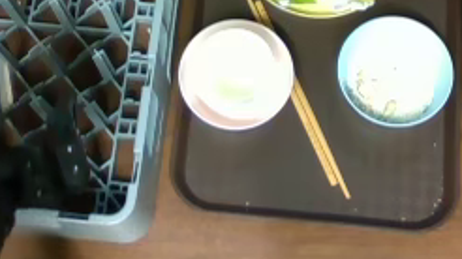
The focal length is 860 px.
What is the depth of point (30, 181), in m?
0.655
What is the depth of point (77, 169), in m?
0.672
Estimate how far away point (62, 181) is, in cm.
68.1
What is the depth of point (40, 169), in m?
0.647
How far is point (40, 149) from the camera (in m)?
0.634
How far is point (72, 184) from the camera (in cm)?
68.3
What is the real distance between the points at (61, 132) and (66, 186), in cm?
5.3
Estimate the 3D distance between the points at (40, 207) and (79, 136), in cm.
6.7
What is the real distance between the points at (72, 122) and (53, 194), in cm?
5.8
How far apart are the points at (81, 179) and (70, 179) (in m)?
0.009
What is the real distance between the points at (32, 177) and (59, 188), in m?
0.023
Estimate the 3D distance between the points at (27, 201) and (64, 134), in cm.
6.3
